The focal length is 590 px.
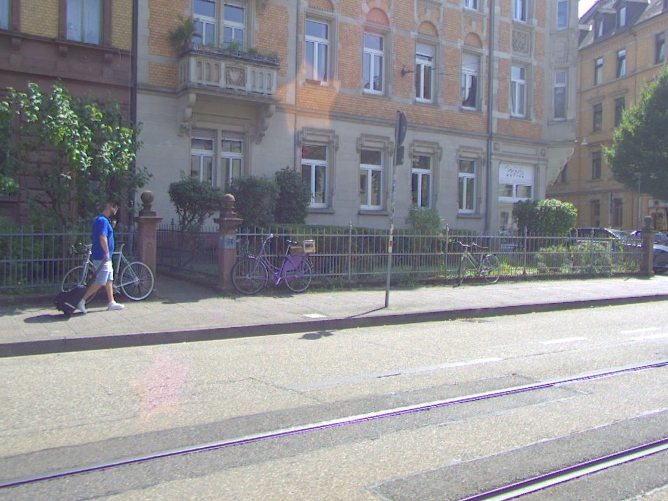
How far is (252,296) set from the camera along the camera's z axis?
10.7m

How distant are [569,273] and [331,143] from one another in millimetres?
8278

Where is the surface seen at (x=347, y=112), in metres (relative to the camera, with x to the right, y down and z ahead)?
(0.42, -4.57, 20.33)

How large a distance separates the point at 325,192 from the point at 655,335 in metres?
12.5

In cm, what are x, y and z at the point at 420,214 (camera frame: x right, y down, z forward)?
(206, -86, 1467)

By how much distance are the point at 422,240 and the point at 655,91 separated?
60.8ft

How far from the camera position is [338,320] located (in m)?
9.71

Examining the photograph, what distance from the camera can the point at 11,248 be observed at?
949 centimetres

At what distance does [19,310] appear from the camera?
8.48 meters

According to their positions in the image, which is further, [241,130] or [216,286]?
[241,130]

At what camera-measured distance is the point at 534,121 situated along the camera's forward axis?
2644 cm

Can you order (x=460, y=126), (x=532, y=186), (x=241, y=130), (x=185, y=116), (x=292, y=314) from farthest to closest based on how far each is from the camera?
(x=532, y=186)
(x=460, y=126)
(x=241, y=130)
(x=185, y=116)
(x=292, y=314)

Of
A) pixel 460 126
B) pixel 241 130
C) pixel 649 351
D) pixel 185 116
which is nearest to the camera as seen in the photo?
pixel 649 351

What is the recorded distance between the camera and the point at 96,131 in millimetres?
10641

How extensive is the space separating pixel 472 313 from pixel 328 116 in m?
10.5

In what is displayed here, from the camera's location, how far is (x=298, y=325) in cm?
923

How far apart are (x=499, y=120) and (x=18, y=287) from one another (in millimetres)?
20658

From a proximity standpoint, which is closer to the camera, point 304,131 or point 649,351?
point 649,351

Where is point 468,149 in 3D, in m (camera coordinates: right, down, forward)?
(5.31, -3.94, 24.34)

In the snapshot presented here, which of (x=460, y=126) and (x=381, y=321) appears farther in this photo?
(x=460, y=126)

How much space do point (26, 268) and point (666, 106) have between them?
86.6ft

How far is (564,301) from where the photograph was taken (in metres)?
13.4

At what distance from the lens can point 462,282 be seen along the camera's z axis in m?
14.6
